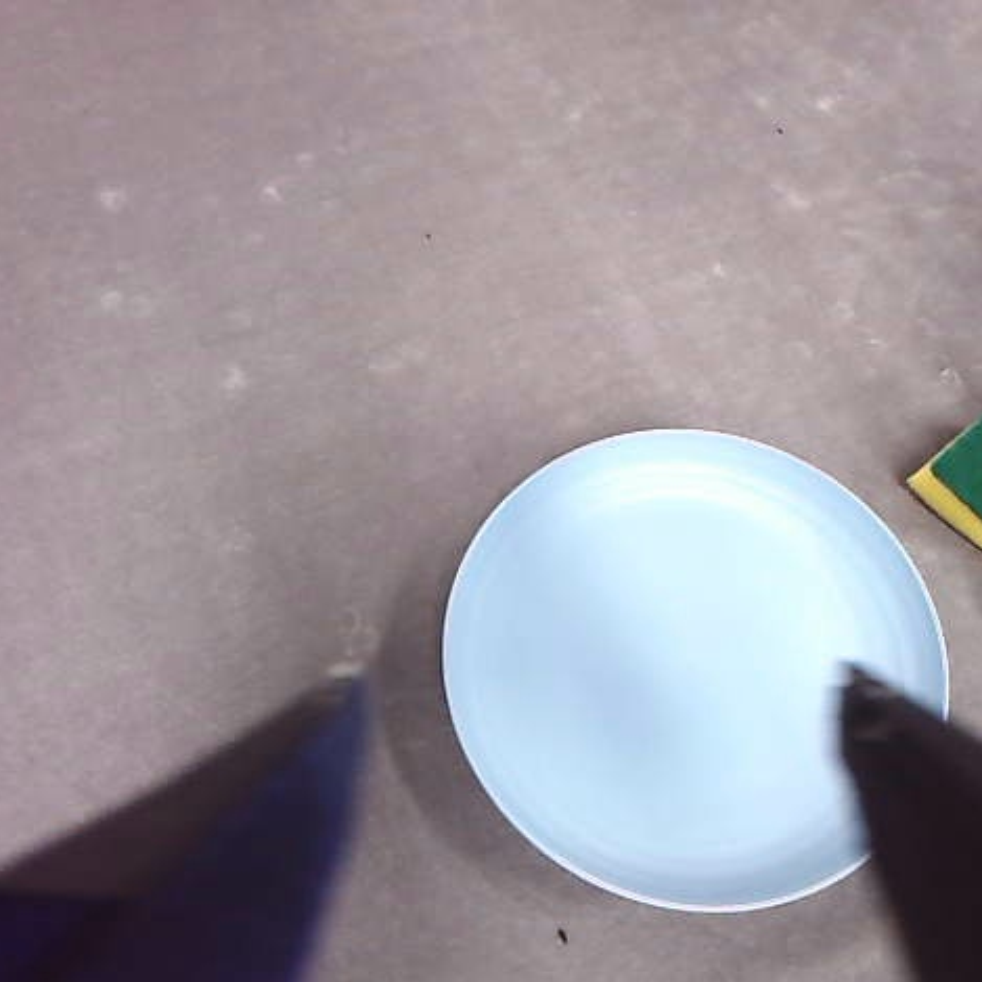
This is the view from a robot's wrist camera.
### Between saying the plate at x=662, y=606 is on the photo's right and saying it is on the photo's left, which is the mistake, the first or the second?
the second

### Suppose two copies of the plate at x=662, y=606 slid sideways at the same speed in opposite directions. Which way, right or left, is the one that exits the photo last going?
left

